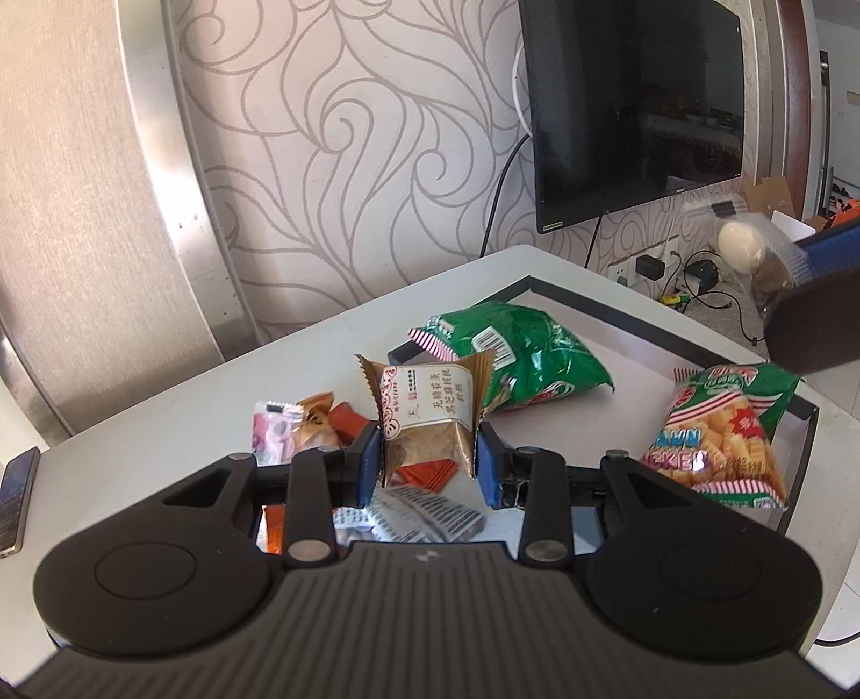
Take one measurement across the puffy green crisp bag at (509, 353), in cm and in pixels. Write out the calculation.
Physical size: about 7.4 cm
Edge pixels: (500, 302), (520, 406)
Apparent size = sqrt((520 - 500)^2 + (406 - 302)^2) = 106 px
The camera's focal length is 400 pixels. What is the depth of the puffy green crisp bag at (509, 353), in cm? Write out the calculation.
Distance = focal length * physical size / apparent size = 400 * 7.4 / 106 = 27.9 cm
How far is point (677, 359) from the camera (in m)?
0.28
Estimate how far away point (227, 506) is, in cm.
7.1
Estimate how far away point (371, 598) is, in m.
0.05
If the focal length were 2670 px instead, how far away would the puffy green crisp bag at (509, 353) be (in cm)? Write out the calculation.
Distance = focal length * physical size / apparent size = 2670 * 7.4 / 106 = 186.4 cm
